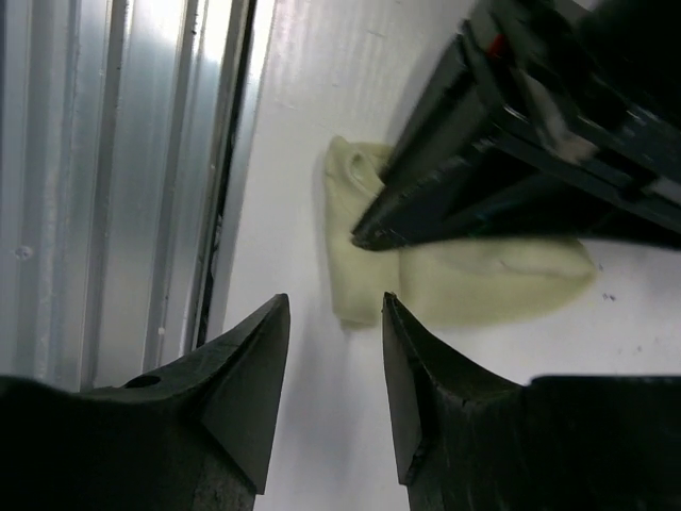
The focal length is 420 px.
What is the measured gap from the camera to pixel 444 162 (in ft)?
0.40

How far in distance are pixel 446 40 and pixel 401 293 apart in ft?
0.36

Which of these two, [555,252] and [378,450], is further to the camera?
[378,450]

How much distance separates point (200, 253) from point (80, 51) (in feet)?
0.32

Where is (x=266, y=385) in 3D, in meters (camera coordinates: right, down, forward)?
(-0.022, 0.035, 0.111)

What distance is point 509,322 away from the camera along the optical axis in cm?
20.1

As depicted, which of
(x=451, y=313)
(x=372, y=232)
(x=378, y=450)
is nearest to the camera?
(x=372, y=232)

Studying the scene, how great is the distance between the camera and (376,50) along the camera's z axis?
17.5 centimetres

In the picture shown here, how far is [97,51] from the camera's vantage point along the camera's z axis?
171mm

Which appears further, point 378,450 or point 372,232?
point 378,450

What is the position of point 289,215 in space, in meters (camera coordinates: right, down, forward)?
(-0.027, -0.017, 0.190)

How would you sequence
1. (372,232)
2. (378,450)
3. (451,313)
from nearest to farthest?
(372,232) → (451,313) → (378,450)

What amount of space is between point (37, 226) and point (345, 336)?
0.15 meters

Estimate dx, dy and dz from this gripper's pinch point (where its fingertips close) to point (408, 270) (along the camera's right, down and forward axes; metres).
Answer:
(0.031, -0.011, 0.033)

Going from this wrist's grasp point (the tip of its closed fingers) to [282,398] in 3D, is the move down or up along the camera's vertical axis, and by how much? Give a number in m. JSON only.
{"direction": "down", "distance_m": 0.055}

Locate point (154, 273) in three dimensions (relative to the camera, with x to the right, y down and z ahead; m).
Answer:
(-0.090, 0.009, 0.193)

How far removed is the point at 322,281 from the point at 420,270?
47 millimetres

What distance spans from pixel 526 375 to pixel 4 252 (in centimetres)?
25.3

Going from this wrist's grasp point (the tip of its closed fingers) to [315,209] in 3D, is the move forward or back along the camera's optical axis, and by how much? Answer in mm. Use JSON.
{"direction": "forward", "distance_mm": 40}

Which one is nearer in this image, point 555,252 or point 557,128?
point 557,128

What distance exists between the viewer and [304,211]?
189 millimetres

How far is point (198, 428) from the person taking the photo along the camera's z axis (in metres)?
0.06

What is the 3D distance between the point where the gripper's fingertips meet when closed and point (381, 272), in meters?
0.04

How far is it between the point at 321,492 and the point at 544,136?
209 millimetres

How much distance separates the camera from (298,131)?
18.2 cm

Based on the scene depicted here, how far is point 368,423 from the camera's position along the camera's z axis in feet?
0.70

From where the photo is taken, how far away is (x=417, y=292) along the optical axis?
0.18m
